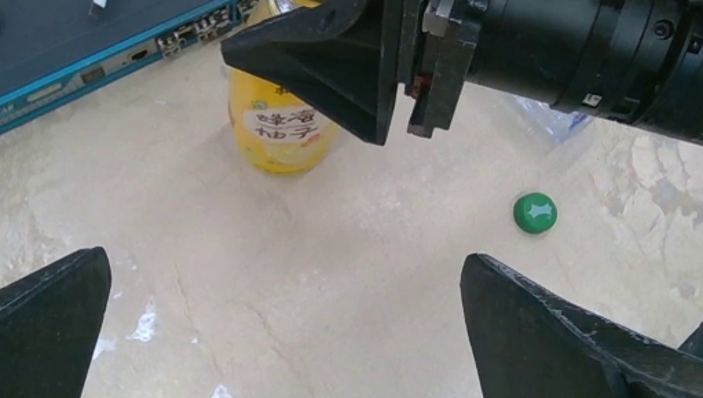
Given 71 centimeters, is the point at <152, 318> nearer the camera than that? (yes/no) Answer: yes
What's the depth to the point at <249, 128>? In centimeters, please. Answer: Maybe 34.2 centimeters.
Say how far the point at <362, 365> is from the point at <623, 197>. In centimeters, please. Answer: Around 24.6 centimeters.
